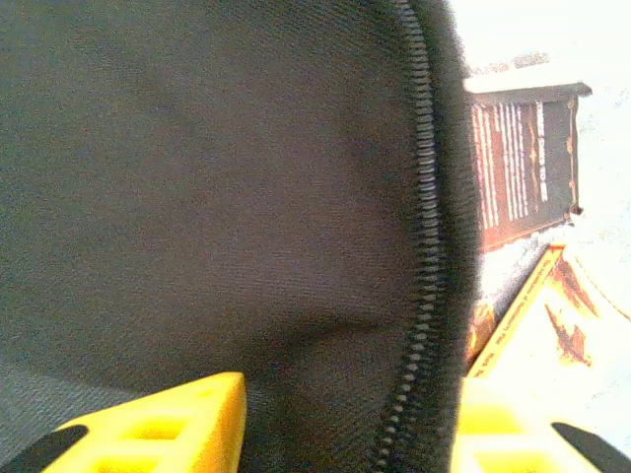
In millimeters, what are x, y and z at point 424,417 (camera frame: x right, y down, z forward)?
(20, 31, 67)

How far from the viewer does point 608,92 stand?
39.3 cm

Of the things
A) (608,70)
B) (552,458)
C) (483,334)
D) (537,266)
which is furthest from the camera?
(608,70)

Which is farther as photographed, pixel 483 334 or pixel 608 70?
pixel 608 70

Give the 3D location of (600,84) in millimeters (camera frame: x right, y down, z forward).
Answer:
(293, -155, 388)

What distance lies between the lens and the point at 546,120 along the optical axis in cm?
33.7

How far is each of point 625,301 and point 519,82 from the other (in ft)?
0.93

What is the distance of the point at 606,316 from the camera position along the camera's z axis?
0.37 m

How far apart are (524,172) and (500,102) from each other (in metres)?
0.07

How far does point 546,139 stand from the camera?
341 millimetres

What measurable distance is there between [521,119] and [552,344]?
7.87 inches

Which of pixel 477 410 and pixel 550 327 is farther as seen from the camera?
pixel 550 327

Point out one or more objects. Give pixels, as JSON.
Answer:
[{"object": "zipper", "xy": [423, 245]}]

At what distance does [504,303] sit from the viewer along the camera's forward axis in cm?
35.2

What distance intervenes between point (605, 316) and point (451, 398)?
1.316 feet

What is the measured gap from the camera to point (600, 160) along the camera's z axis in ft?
1.29

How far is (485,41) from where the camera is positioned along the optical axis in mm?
329

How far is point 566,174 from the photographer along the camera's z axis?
0.36 m
